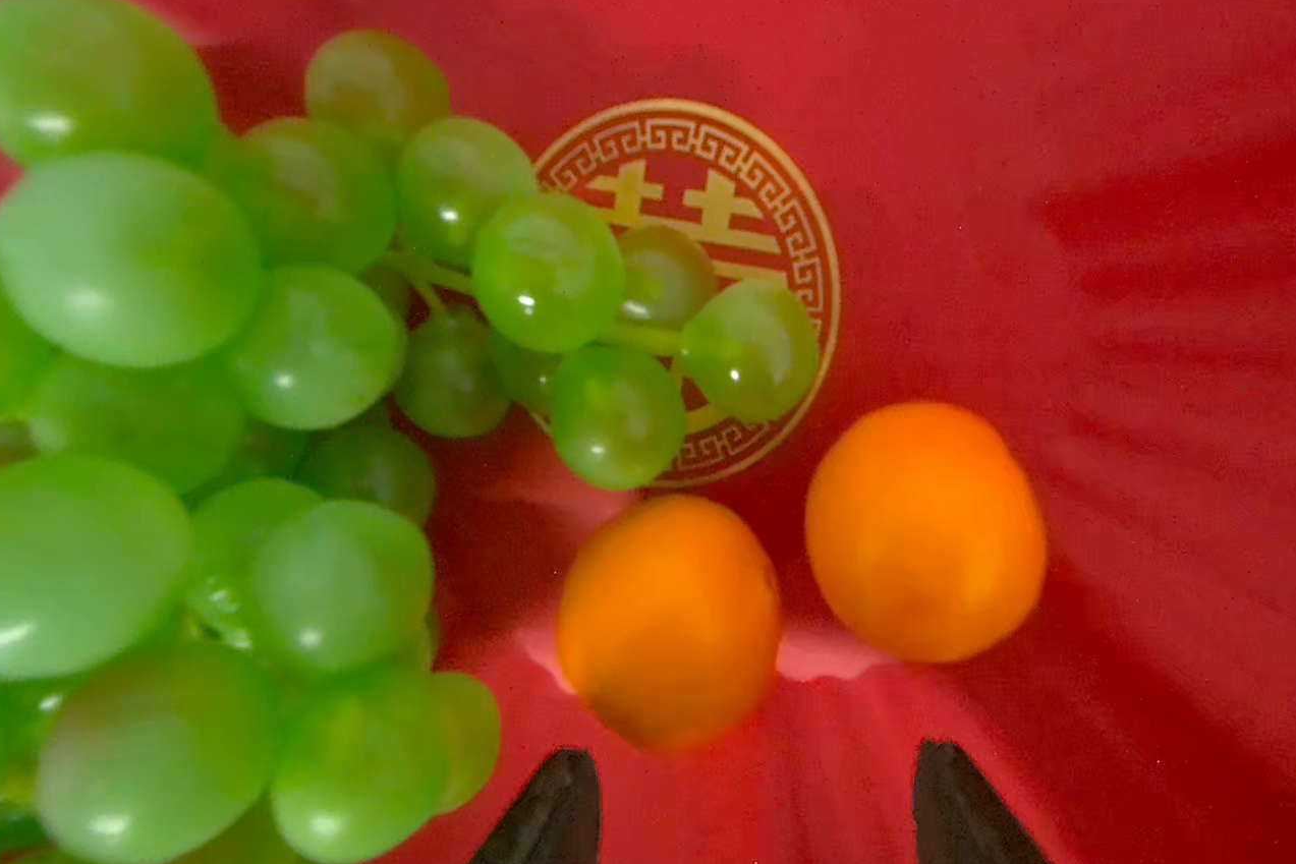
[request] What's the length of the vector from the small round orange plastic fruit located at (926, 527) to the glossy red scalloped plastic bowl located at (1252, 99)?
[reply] 6.1 cm.
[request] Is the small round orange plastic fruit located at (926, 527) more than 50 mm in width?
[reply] No.
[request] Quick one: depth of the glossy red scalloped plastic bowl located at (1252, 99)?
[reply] 8.1 cm.
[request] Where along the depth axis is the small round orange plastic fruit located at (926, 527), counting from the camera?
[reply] 8.3 cm.
